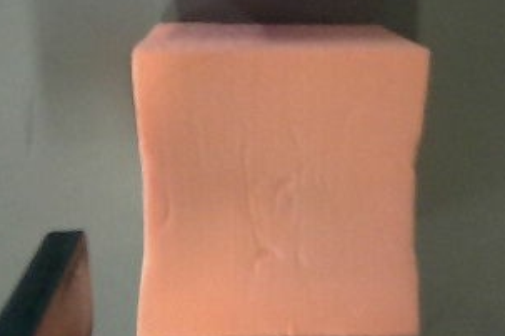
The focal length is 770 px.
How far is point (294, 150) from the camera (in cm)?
15.1
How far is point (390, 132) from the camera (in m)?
0.151
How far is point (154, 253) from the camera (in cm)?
15.3
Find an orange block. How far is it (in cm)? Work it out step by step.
Location: (280, 130)
Edge pixels: (144, 182), (414, 182)
Size in the image = 414 - 144 = 270 px
Physical size ≈ 5.3 cm
Depth = focal length * physical size / size in the image = 770 * 5.3 / 270 = 15.1 cm
